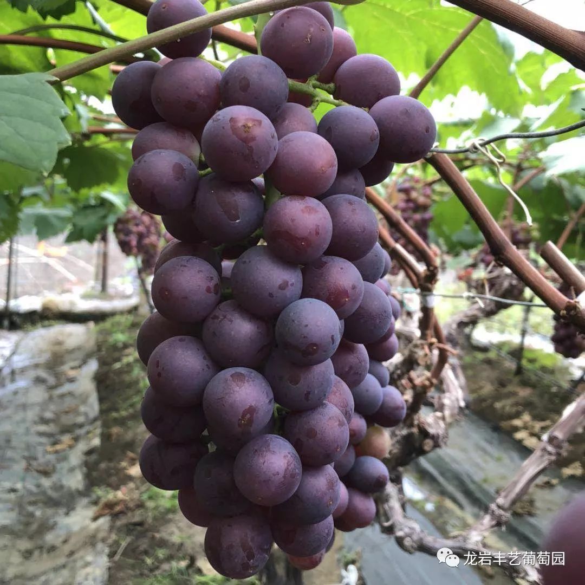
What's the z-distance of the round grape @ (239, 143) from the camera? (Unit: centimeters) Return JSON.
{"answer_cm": 21.3}

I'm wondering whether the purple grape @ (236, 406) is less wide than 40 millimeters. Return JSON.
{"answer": true}

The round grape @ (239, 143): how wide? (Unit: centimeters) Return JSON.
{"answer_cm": 2.3}

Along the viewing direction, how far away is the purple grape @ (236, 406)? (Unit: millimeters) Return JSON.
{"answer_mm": 217}

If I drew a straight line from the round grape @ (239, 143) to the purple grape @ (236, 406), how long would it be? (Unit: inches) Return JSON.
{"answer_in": 3.1}

